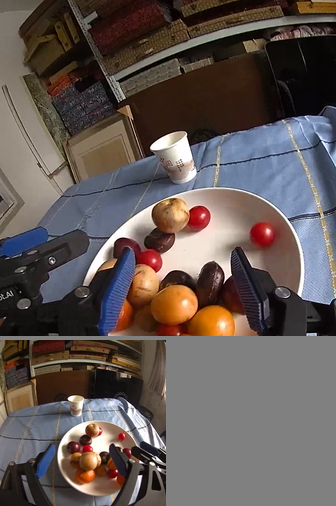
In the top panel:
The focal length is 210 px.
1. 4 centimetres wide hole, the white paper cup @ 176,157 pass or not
No
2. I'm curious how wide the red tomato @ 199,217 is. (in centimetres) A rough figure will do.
About 3 centimetres, judging by the image.
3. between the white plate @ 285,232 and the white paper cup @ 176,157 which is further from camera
The more distant is the white paper cup.
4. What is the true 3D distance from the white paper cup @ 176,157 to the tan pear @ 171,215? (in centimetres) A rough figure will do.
Roughly 15 centimetres.
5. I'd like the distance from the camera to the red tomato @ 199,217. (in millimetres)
265 millimetres or so.
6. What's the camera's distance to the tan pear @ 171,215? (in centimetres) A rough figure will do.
It's about 25 centimetres away.
